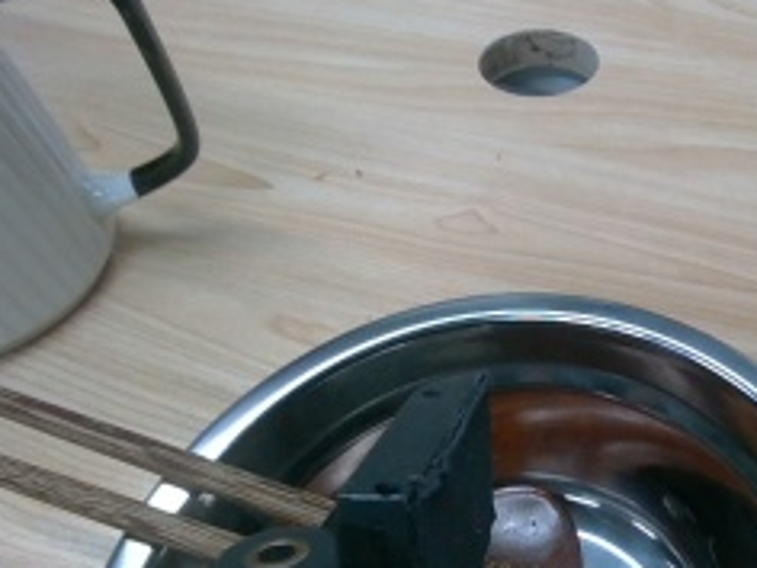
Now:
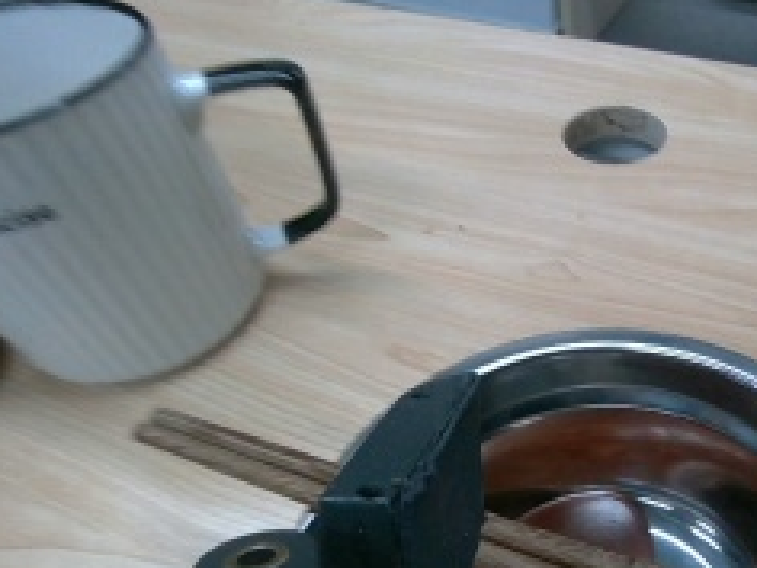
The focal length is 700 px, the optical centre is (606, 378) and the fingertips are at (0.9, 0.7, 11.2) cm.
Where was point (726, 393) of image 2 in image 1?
[665, 369]
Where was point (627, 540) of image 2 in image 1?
[551, 553]
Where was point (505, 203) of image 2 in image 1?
[411, 144]
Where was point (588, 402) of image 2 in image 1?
[506, 383]
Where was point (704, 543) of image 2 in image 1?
[639, 547]
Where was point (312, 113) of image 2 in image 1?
[145, 31]
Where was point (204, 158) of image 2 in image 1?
[1, 86]
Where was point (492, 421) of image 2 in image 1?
[386, 406]
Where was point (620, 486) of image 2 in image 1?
[543, 483]
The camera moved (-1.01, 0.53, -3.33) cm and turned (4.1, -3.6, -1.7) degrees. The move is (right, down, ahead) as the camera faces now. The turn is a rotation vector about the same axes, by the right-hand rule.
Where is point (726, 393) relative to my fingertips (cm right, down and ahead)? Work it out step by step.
In image 1: (665, 369)
Lens distortion: small
Corrected for the turn = (665, 369) rotated by (-4.1, 3.6, 1.7) degrees = (709, 422)
Parallax in y = 422 - 393 = 29 px
Pixels from centre = 422 - 378 = 44 px
Depth = (focal length × move down - pixels from centre × move ahead) / parallax = (700 × 0.53 - 44 × (-3.33)) / 29 = (371 - (-146.52)) / 29 = 517.52 / 29 = 17.8 cm
Right of the camera = (x - centre x) × depth / focal length = (726 - 606) × 17.8 / 700 = 3.1 cm
Down from the camera = (y - centre y) × depth / focal length = (393 - 378) × 17.8 / 700 = 0.4 cm
Offset = (right, down, depth) - fingertips = (3.1, 0.4, 17.8) - (0.9, 0.7, 11.2) = (2.2, -0.3, 6.6) cm
Would the fingertips close on that exact spot? no
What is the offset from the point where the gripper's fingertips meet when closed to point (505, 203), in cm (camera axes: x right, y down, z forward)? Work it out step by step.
In image 1: (411, 144)
Lens distortion: small
Corrected for the turn = (411, 144) rotated by (-4.1, 3.6, 1.7) degrees = (467, 197)
Parallax in x = 467 - 505 = -38 px
Pixels from centre = 467 - 606 = -139 px
Depth = (focal length × move right - pixels from centre × move ahead) / parallax = (700 × (-1.01) - (-139) × (-3.33)) / (-38) = (-707 - 462.87) / (-38) = -1169.87 / (-38) = 30.8 cm
Right of the camera = (x - centre x) × depth / focal length = (505 - 606) × 30.8 / 700 = -4.4 cm
Down from the camera = (y - centre y) × depth / focal length = (203 - 378) × 30.8 / 700 = -7.7 cm
Offset = (right, down, depth) - fingertips = (-4.4, -7.7, 30.8) - (0.9, 0.7, 11.2) = (-5.3, -8.4, 19.6) cm
Would the fingertips close on that exact spot? no
